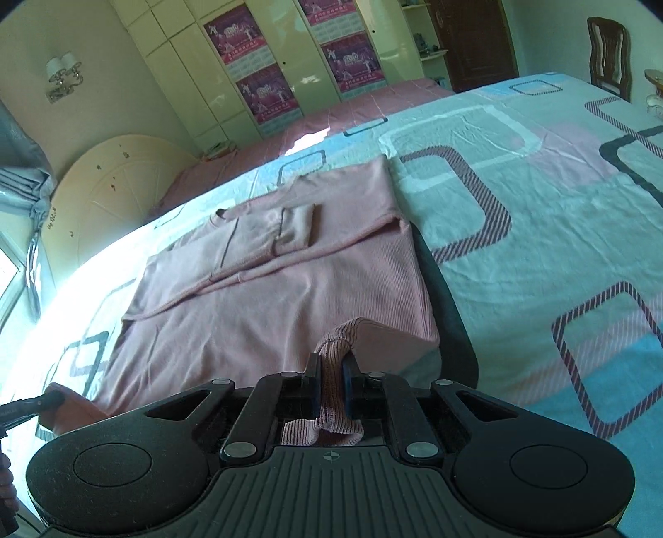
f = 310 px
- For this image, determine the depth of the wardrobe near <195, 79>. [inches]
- About 77.3 inches.
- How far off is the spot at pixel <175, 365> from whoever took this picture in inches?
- About 13.4 inches.
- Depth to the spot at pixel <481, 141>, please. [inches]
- About 16.1 inches.
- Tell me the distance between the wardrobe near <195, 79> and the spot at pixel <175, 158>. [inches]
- About 29.1 inches.
